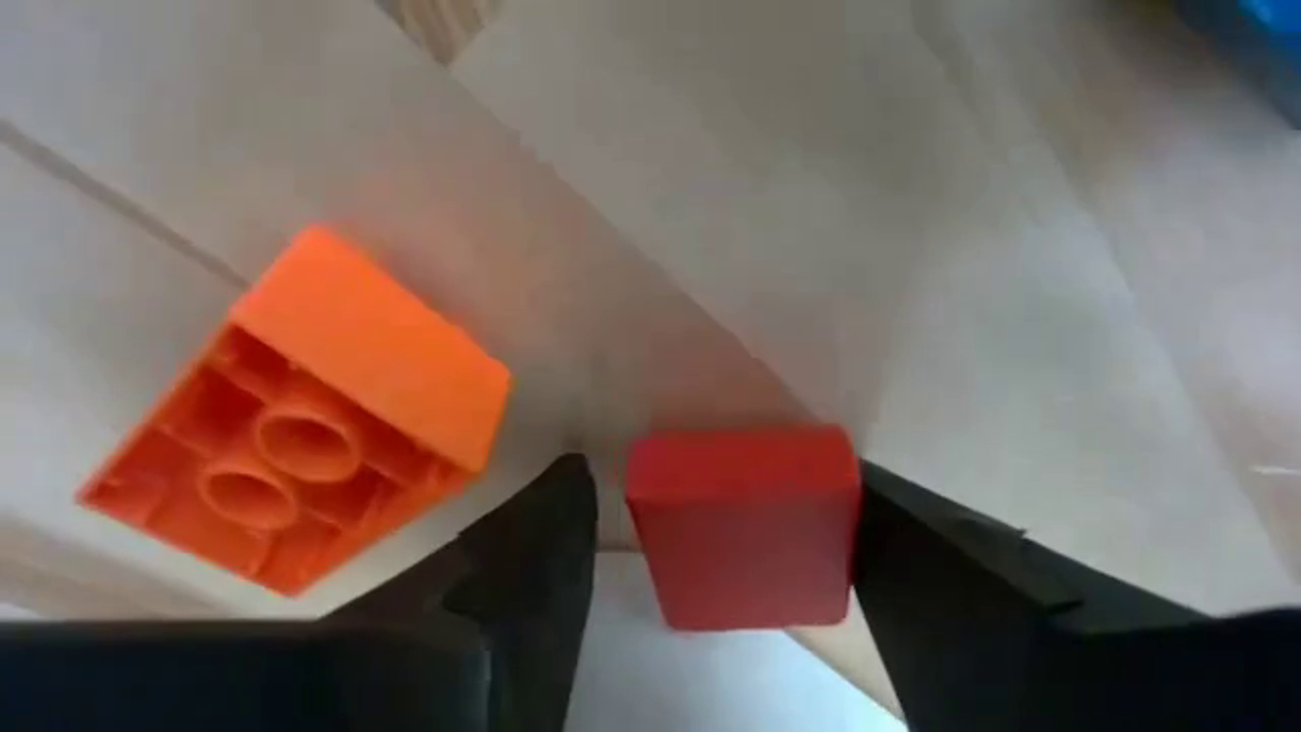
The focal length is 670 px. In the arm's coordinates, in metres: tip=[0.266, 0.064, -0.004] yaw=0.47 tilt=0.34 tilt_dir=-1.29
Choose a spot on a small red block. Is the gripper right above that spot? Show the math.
Small red block: at (742, 523)
Where the gripper would land: (726, 484)
Error right in the picture: about 0.003 m
Error up in the picture: about 0.001 m
Picture right, in the arm's axes = (cos(yaw), sin(yaw)) = (cos(0.47), sin(0.47)) = (0.892, 0.453)
Picture up, in the arm's axes = (-sin(yaw), cos(yaw)) = (-0.453, 0.892)
Move = error right * picture right + error up * picture up = 0.003 * (0.892, 0.453) + 0.001 * (-0.453, 0.892) = (0.002, 0.002) m
Target = tip + move = (0.266, 0.064) + (0.002, 0.002) = (0.268, 0.066) m
Length of the move = sqrt(0.002^2 + 0.002^2) = 0.003 m
Lined up (within 0.02 m)? 0.003 < 0.02, so yes
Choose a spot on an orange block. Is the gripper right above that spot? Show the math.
Orange block: at (295, 415)
Where the gripper would land: (726, 484)
Error right in the picture: about -0.053 m
Error up in the picture: about 0.029 m
Picture right, in the arm's axes = (cos(yaw), sin(yaw)) = (cos(0.47), sin(0.47)) = (0.892, 0.453)
Picture up, in the arm's axes = (-sin(yaw), cos(yaw)) = (-0.453, 0.892)
Move = error right * picture right + error up * picture up = -0.053 * (0.892, 0.453) + 0.029 * (-0.453, 0.892) = (-0.060, 0.002) m
Target = tip + move = (0.266, 0.064) + (-0.060, 0.002) = (0.206, 0.066) m
Length of the move = sqrt((-0.060)^2 + 0.002^2) = 0.060 m
Lined up (within 0.02 m)? 0.060 >= 0.02, so no
